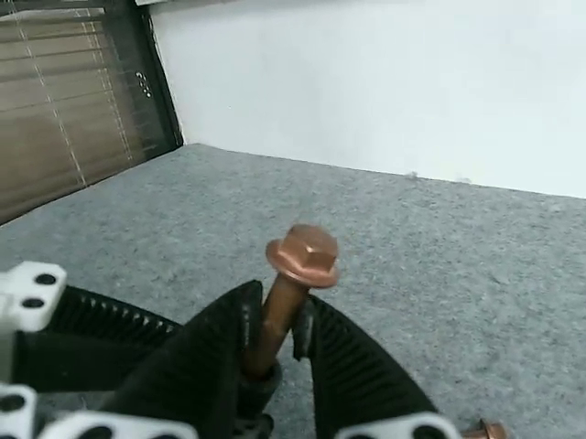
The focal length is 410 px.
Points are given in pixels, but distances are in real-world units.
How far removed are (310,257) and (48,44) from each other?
640 millimetres

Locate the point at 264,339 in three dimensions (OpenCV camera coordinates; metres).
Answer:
(-0.011, 0.033, 0.112)

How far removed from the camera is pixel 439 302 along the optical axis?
309 millimetres

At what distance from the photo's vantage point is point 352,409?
0.277ft

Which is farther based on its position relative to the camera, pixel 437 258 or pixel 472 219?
pixel 472 219

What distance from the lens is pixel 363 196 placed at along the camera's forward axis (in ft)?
1.560

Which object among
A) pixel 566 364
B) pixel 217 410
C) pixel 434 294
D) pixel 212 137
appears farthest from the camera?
pixel 212 137

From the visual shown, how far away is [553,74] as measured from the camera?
1.238 ft

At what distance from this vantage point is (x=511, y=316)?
28.8 cm

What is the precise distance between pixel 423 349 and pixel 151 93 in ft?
2.060

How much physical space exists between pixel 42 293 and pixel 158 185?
50.2cm

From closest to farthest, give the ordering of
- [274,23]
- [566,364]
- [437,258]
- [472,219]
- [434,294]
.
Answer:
1. [566,364]
2. [434,294]
3. [437,258]
4. [472,219]
5. [274,23]

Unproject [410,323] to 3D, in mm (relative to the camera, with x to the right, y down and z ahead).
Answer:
(76, 74, 295)

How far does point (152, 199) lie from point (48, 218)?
0.447ft

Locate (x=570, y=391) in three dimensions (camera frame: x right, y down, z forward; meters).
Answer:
(0.151, 0.097, 0.233)

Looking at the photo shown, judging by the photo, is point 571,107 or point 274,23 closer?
point 571,107

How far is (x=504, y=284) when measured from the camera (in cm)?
31.6

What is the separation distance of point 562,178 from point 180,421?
446mm

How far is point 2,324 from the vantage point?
104 mm

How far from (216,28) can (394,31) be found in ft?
0.901

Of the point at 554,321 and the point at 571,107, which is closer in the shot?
the point at 554,321

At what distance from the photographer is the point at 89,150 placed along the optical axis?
25.79 inches

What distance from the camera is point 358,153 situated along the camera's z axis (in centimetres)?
54.4
